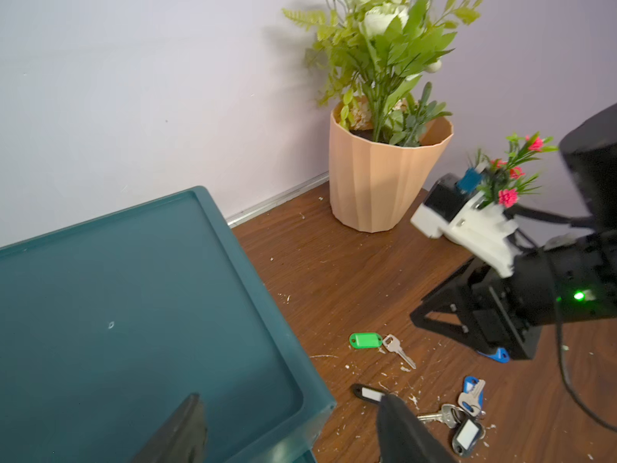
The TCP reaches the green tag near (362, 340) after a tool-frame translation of 10.8 cm right, 19.4 cm down and 22.4 cm forward.
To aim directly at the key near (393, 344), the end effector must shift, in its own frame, down.
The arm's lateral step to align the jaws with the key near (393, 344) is 15.3 cm right.
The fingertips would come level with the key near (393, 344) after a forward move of 22.0 cm.
